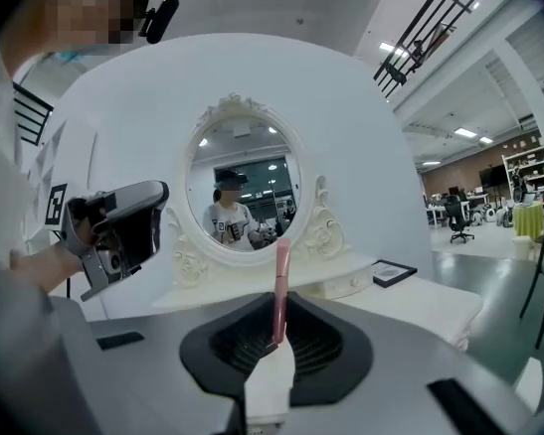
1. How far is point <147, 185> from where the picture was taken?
5.9 in
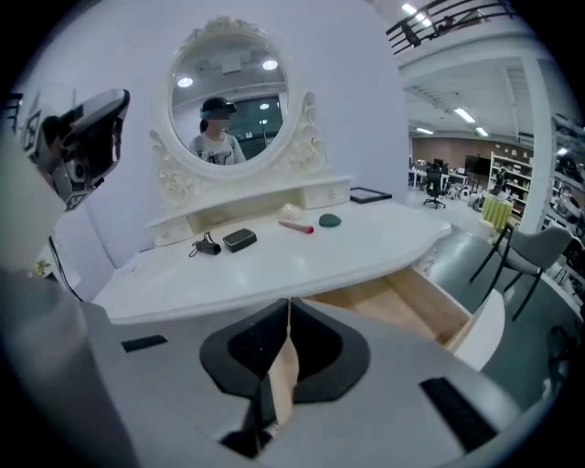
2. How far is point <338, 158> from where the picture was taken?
20.1 in
